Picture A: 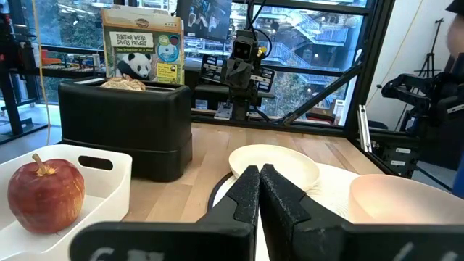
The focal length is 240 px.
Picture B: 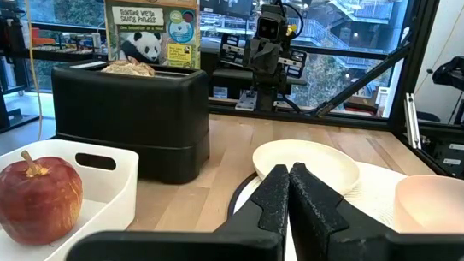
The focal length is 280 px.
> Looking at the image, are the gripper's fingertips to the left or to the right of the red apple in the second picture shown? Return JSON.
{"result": "right"}
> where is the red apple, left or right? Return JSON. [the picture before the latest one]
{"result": "left"}
